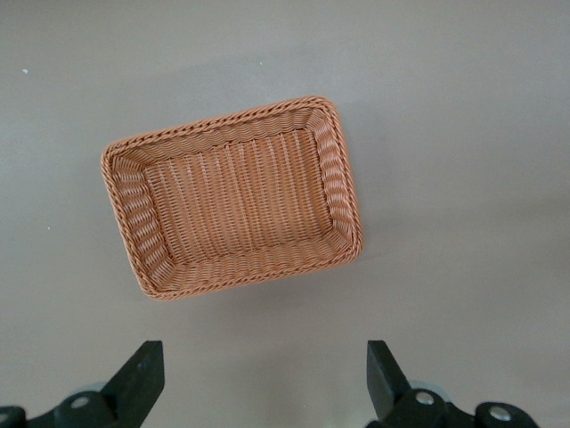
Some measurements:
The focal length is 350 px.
- I need the width of the brown basket.
- approximately 0.241 m
- Give me a length estimate for the brown basket.
- approximately 0.342 m
- Quick one: depth of the brown basket?
- approximately 0.549 m
